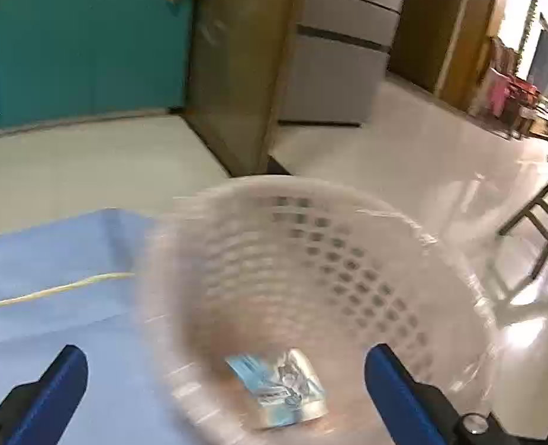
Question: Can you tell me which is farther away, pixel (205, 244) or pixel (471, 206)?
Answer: pixel (471, 206)

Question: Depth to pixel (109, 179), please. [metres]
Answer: 1.115

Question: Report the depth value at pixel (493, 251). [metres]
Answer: 1.355

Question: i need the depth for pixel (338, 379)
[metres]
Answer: 0.343

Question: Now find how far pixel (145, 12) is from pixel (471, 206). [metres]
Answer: 1.714

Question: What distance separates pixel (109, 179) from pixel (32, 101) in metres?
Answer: 0.565

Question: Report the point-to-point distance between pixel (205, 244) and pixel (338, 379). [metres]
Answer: 0.199

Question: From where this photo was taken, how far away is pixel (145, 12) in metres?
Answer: 1.226

